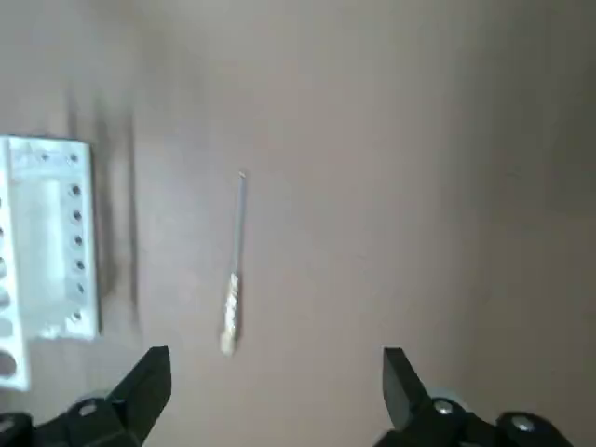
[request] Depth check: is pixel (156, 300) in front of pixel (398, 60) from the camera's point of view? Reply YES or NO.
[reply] NO
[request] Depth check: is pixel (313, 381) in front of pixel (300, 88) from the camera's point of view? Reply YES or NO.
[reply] NO
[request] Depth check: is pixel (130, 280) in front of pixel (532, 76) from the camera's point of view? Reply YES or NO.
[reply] NO
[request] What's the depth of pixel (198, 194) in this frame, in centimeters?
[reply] 36.5 cm
